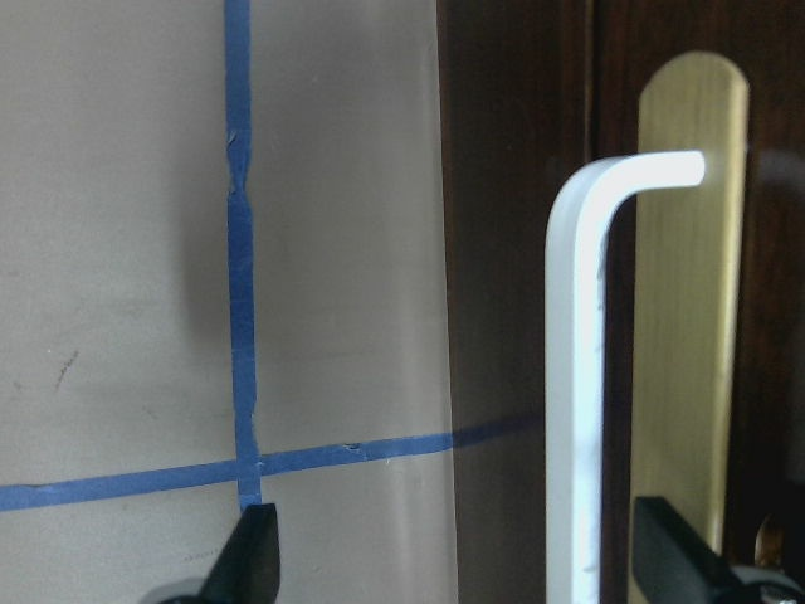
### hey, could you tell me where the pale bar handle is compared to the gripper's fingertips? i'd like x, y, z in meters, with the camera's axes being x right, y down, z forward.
0.024, -0.042, -0.033

